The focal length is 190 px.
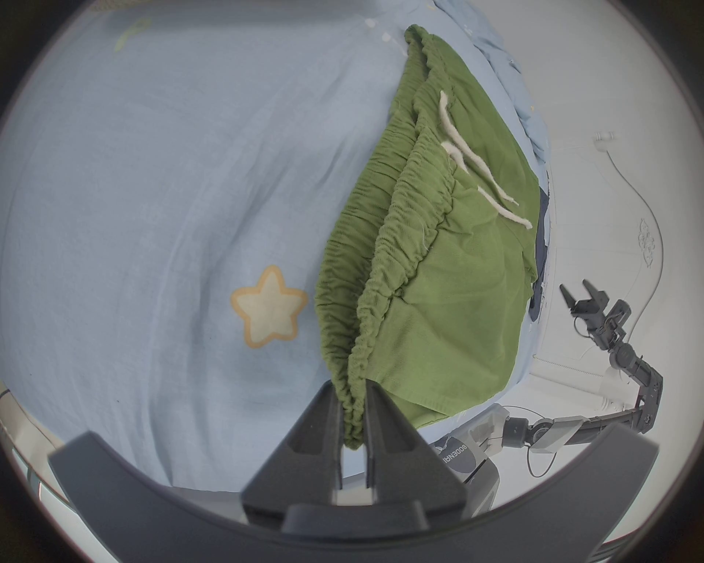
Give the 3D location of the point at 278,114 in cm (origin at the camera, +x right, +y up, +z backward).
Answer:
(-3.7, 8.4, -7.2)

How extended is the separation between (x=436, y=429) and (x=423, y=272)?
0.237 m

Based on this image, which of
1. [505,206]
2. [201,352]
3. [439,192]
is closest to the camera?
[201,352]

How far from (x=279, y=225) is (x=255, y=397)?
86mm

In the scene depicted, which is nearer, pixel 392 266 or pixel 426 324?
pixel 392 266

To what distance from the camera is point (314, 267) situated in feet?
0.306

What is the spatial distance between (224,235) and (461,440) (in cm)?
40.8

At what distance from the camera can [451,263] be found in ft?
0.318

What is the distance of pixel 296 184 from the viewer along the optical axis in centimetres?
8.4

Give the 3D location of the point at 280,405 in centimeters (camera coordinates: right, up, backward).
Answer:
(-3.9, -6.7, -8.9)

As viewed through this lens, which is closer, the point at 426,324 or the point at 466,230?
the point at 466,230

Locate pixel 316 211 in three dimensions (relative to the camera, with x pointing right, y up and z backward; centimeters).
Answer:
(-1.8, 3.5, -9.1)

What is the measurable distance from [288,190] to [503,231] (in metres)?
0.224

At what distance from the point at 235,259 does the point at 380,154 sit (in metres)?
0.095

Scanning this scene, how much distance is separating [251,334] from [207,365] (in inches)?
1.00

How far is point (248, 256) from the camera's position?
76 mm

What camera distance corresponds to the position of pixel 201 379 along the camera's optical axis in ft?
0.220

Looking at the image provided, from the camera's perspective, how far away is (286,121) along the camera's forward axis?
0.247 feet

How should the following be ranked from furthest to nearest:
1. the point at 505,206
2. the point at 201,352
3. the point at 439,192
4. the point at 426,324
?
1. the point at 505,206
2. the point at 426,324
3. the point at 439,192
4. the point at 201,352

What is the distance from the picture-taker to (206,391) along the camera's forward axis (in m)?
0.068

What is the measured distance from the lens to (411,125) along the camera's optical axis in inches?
3.88

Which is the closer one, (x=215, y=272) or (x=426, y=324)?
(x=215, y=272)

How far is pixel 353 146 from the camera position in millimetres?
97
